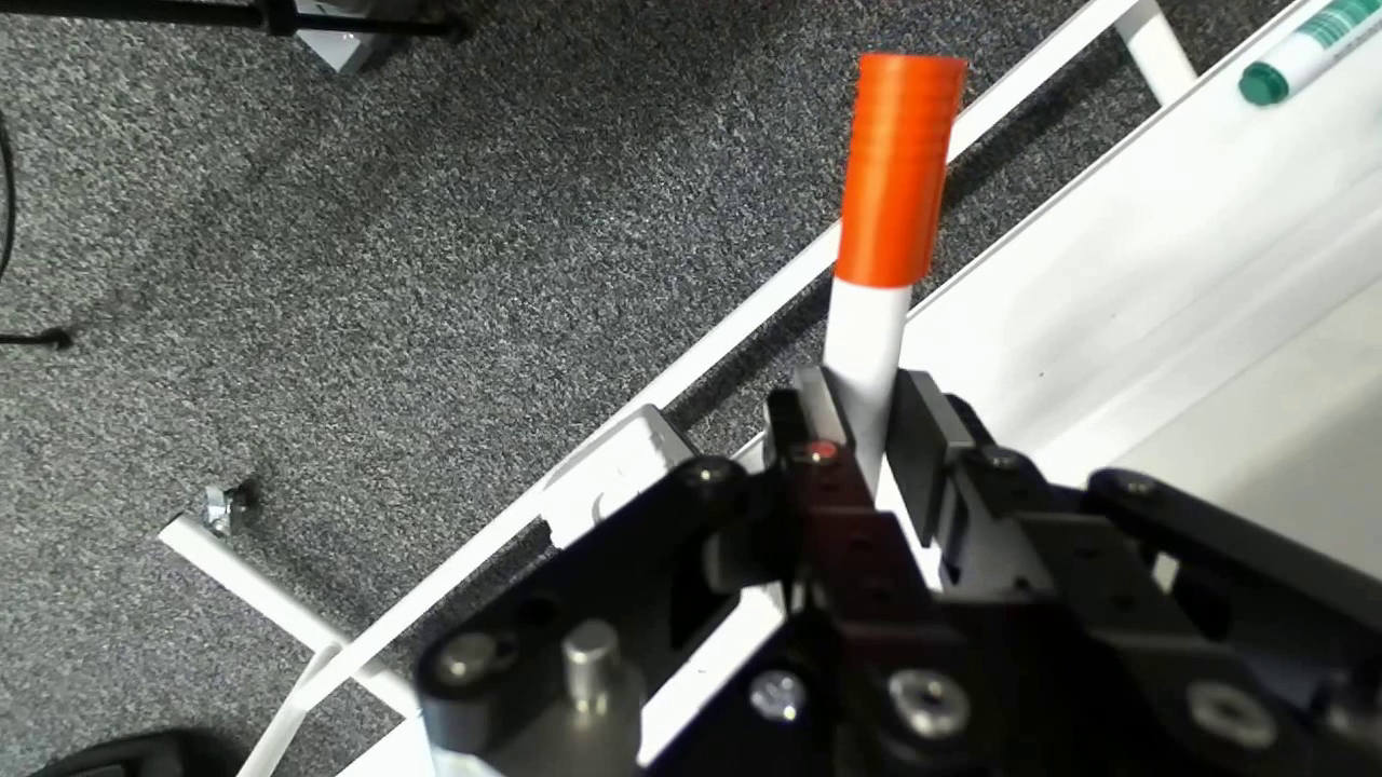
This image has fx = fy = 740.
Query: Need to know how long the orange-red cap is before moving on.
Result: 4.5cm
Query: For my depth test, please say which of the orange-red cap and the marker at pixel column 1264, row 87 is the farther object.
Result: the marker
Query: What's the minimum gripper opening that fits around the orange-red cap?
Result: 1.9cm
